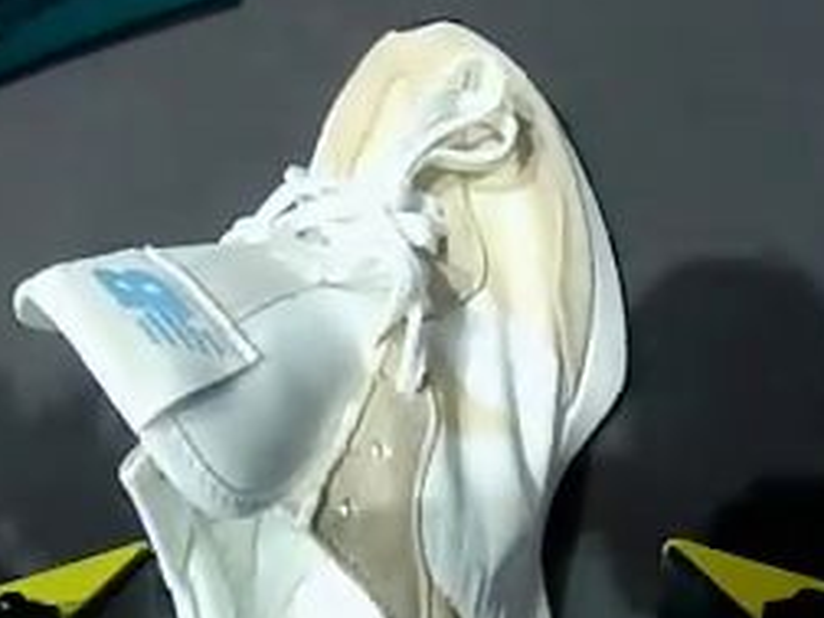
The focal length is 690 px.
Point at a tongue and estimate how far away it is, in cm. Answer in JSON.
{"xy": [223, 354], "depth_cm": 12.5}
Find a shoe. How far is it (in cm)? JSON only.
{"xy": [364, 380], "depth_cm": 15.3}
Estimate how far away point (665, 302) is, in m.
0.228
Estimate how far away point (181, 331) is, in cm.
12.2
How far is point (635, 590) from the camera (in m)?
0.208
